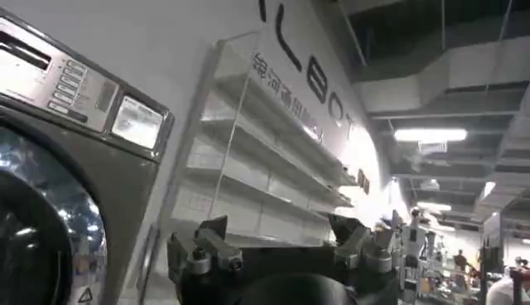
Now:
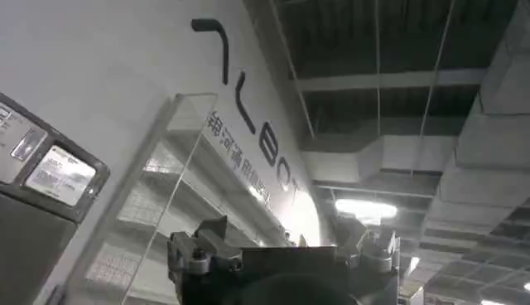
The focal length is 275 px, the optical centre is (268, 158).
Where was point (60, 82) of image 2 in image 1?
[113, 46]
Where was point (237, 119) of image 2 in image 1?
[281, 57]
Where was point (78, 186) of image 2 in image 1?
[152, 131]
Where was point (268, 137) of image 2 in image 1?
[316, 72]
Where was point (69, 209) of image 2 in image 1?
[148, 151]
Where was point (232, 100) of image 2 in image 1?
[273, 38]
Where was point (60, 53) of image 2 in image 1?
[106, 17]
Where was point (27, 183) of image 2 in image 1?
[114, 130]
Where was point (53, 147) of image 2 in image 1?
[125, 98]
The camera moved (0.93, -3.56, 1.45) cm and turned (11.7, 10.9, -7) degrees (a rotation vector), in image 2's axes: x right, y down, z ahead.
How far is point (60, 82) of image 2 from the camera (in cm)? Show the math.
In image 1: (113, 46)
Lens distortion: small
Without the rotation = (113, 46) rotated by (-11.7, -10.9, 7) degrees = (63, 75)
Disparity in y = 75 - 82 = -7 px, too small to triangulate
Depth by eye ≈ 129.8 cm
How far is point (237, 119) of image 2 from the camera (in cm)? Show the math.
In image 1: (281, 57)
Lens distortion: small
Without the rotation = (281, 57) rotated by (-11.7, -10.9, 7) degrees = (237, 116)
Disparity in y = 116 - 119 = -3 px, too small to triangulate
Depth by eye ≈ 291.4 cm
